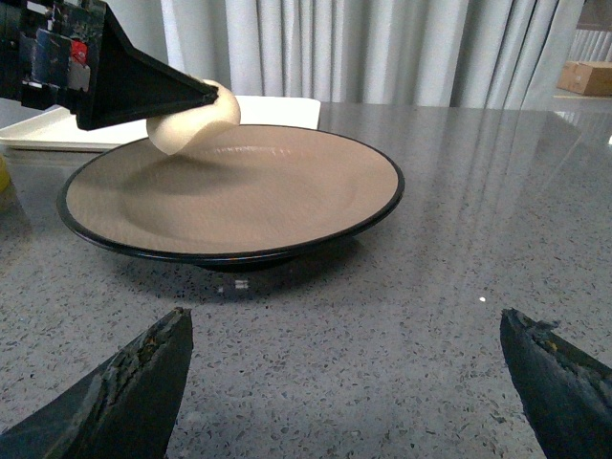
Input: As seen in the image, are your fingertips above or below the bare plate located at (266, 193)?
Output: below
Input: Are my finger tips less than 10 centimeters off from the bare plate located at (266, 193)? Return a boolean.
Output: false
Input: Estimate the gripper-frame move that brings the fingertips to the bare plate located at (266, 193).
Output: 4.0 centimeters to the left, 5.1 centimeters down and 19.6 centimeters forward
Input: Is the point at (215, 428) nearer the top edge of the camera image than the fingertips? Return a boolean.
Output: false
